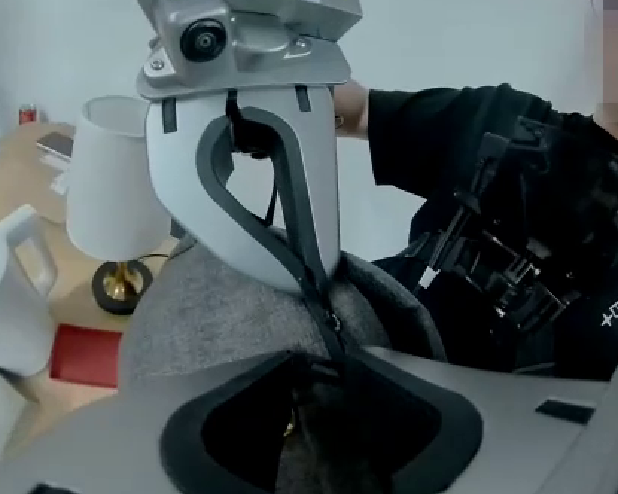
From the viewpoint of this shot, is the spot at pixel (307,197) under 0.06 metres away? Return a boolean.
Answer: false
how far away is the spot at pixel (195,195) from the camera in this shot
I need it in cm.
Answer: 10.5
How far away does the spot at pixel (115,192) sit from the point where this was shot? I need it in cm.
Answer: 20.6
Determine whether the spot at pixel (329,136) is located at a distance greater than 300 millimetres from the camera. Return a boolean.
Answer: false
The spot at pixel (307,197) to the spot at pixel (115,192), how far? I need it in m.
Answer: 0.238
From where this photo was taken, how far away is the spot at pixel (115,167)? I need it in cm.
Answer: 18.9
